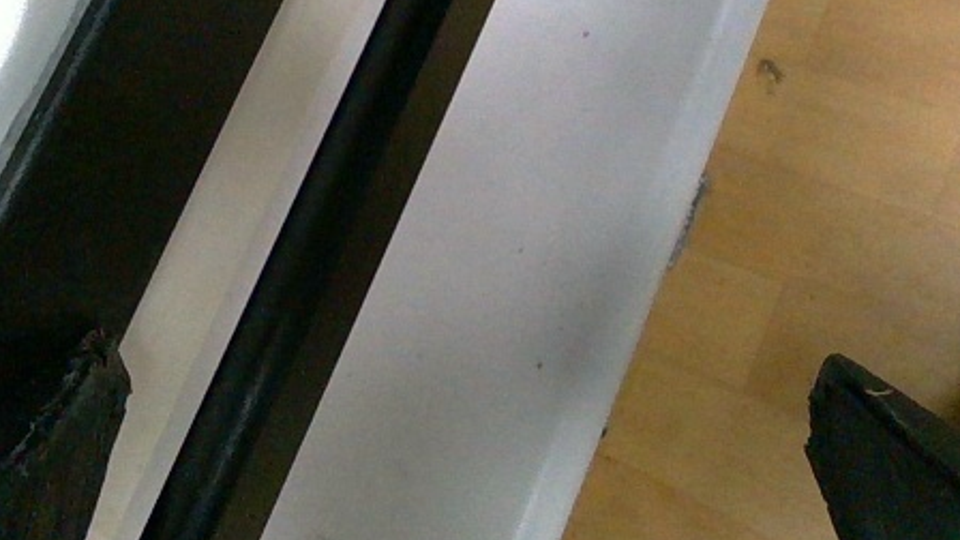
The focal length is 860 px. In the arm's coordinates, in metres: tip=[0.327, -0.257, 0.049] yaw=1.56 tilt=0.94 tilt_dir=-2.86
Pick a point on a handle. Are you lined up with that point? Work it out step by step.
Handle: pixel (335, 221)
Where the gripper would land if lowered vertically: (595, 431)
Gap right in the picture ≈ -0.011 m
Gap up in the picture ≈ 0.013 m
Picture right, in the arm's axes = (cos(yaw), sin(yaw)) = (cos(1.56), sin(1.56)) = (0.011, 1.000)
Picture up, in the arm's axes = (-sin(yaw), cos(yaw)) = (-1.000, 0.011)
Move = gap right × picture right + gap up × picture up = -0.011 × (0.011, 1.000) + 0.013 × (-1.000, 0.011) = (-0.013, -0.011) m
New position = tip + move = (0.327, -0.257) + (-0.013, -0.011) = (0.314, -0.268) m
Distance to move = √((-0.013)² + (-0.011)²) = 0.017 m
Lined up (within 0.02 m)? 0.017 < 0.02, so yes
